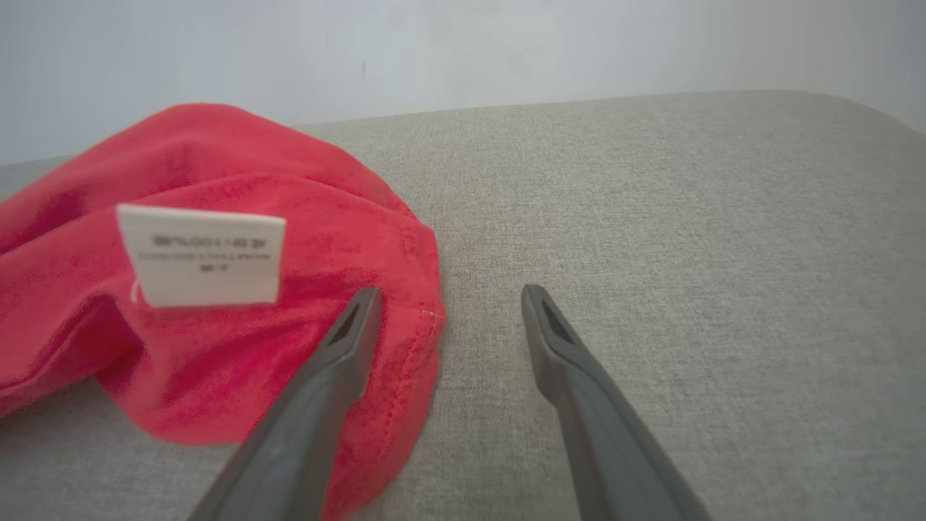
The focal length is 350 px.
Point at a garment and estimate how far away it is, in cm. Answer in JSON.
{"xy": [194, 366], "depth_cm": 9.4}
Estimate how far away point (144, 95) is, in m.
0.443
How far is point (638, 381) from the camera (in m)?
0.115
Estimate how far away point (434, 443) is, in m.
0.109
